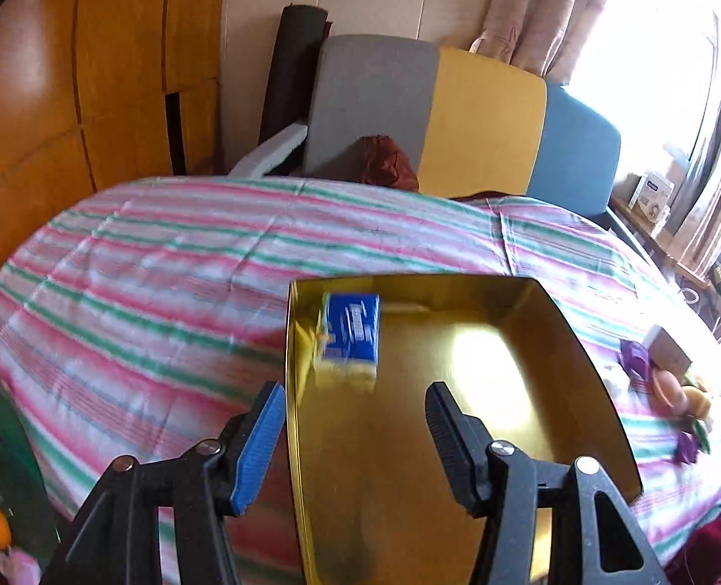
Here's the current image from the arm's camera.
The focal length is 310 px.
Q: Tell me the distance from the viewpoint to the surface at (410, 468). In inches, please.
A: The surface at (410, 468) sits about 8.2 inches away.
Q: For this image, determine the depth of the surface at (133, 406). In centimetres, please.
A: 20.7 centimetres from the camera.
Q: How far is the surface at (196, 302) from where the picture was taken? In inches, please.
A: That's 12.0 inches.
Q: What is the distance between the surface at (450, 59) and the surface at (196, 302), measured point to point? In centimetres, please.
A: It's about 97.6 centimetres.
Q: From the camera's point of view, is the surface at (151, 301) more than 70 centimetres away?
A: no
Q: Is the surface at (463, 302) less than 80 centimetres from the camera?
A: yes
